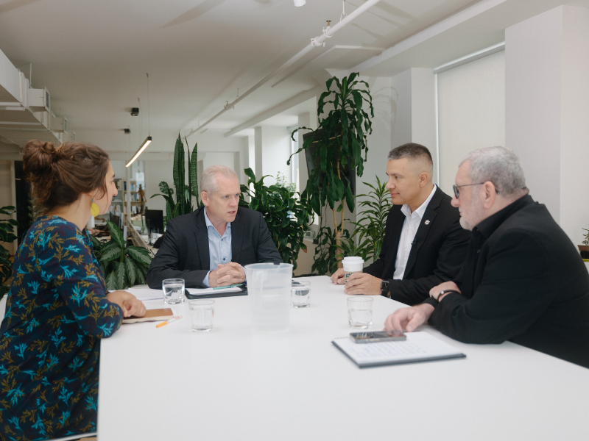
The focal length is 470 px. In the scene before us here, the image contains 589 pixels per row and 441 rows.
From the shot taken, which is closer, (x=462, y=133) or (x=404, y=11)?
(x=404, y=11)

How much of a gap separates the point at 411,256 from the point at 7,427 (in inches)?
74.3

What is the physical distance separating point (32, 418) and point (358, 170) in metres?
4.14

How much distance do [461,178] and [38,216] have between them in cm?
149

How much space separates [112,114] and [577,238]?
8.55m

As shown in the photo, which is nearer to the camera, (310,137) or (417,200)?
(417,200)

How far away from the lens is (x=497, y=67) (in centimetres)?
468

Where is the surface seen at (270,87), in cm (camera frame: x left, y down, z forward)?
(37, -206, 722)

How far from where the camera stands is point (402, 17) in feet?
14.0

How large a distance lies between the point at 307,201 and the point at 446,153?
1735mm

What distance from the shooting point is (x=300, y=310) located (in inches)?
70.6

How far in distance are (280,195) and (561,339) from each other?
349 cm

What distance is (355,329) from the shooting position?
152cm

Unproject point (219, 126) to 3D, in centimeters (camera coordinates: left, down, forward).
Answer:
(180, -228, 1133)

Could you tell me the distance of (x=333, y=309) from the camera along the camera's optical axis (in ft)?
5.92

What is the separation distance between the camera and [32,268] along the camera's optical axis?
1458 millimetres

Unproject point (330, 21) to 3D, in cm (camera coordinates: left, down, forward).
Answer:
(-34, -188, 444)

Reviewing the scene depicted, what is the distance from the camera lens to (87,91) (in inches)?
289

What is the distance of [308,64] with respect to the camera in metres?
5.87

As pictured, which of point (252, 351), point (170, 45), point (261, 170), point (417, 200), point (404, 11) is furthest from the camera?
point (261, 170)

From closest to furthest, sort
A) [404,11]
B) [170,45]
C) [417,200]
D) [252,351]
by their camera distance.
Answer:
[252,351]
[417,200]
[404,11]
[170,45]

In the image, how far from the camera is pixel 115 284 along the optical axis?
3904 millimetres
